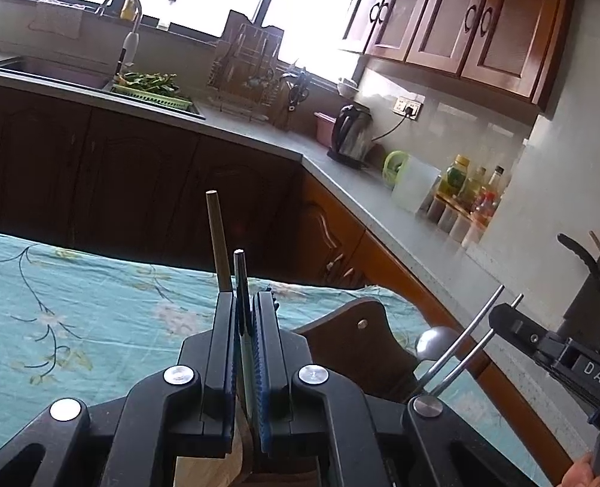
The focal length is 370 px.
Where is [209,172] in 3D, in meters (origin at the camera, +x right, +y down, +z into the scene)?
(-0.301, -0.236, 1.234)

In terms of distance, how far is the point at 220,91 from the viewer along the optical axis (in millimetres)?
1584

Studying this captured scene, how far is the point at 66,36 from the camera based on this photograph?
1.22 m

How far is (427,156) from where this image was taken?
63.81 inches

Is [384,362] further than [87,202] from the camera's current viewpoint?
No

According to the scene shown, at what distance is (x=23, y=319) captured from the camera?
0.945 feet

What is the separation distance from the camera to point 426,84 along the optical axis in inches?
61.83

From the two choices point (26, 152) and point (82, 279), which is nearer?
point (82, 279)

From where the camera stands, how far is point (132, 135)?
1.07 meters

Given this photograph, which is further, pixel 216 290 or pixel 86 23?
pixel 86 23

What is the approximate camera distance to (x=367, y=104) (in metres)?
1.90

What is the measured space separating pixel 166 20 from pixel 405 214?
1385mm

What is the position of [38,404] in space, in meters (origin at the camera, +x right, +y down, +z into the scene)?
(-0.200, 0.136, 0.230)

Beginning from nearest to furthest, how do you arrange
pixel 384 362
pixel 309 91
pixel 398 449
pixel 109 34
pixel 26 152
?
1. pixel 398 449
2. pixel 384 362
3. pixel 26 152
4. pixel 109 34
5. pixel 309 91

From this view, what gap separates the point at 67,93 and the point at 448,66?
1.29m

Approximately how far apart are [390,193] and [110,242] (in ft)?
3.39

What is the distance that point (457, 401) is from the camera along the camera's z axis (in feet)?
1.59

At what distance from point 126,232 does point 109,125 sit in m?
0.39

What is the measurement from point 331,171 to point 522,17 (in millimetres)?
859

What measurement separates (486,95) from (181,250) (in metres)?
1.26

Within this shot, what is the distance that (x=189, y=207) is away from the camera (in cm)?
127.0

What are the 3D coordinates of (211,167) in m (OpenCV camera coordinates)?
(-0.293, -0.255, 1.225)

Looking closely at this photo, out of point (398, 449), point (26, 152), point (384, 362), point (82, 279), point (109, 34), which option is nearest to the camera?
point (398, 449)
